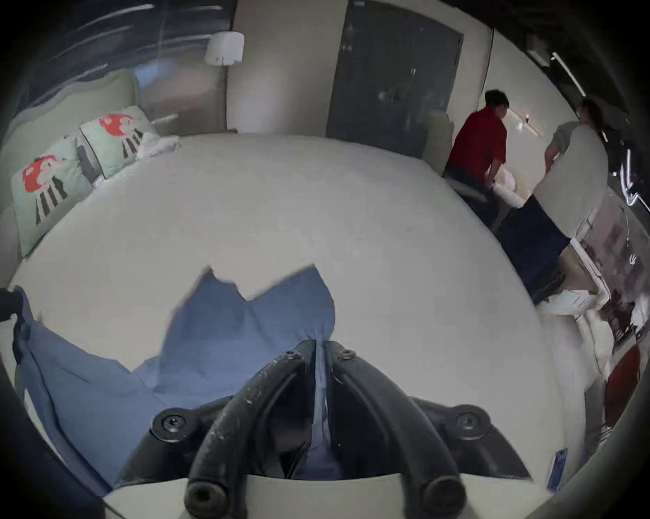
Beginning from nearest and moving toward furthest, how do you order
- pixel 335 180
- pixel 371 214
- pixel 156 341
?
pixel 156 341
pixel 371 214
pixel 335 180

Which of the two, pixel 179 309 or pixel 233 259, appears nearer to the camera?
pixel 179 309

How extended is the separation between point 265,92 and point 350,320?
2677 mm

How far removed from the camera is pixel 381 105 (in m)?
1.84

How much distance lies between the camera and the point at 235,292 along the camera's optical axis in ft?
0.67

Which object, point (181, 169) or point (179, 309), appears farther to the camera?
point (181, 169)

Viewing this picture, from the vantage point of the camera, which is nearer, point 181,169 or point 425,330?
point 425,330

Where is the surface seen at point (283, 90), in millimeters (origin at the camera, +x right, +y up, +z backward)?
(-476, 1995, -1747)

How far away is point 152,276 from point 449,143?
1.37 m

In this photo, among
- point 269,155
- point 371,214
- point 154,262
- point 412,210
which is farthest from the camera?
point 269,155

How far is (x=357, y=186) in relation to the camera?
0.47 m

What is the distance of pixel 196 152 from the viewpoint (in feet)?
1.94

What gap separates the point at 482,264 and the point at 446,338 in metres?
0.23

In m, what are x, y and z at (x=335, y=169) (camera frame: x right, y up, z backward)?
(0.032, 0.265, -0.543)

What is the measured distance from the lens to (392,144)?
217.3 centimetres

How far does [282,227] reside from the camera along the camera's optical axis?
0.30 metres

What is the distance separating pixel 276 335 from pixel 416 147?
278.7 centimetres

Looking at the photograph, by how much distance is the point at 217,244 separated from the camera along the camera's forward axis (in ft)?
0.84

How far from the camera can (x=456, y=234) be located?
15.35 inches

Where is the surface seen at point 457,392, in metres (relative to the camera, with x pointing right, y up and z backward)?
(0.147, -0.146, -0.153)

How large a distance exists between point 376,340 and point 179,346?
204 mm

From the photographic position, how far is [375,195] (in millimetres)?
449

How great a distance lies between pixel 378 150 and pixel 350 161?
36.9 cm
